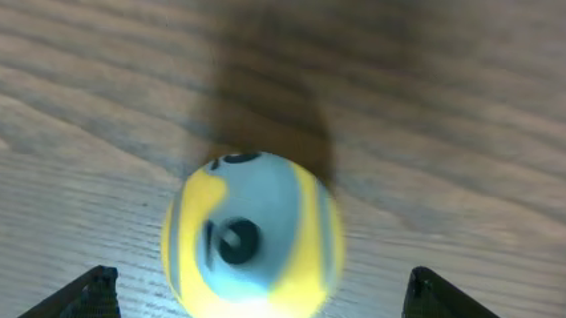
What's the forward offset of the yellow ball from the fingertips along the tool axis, in cm?
=> 2.4
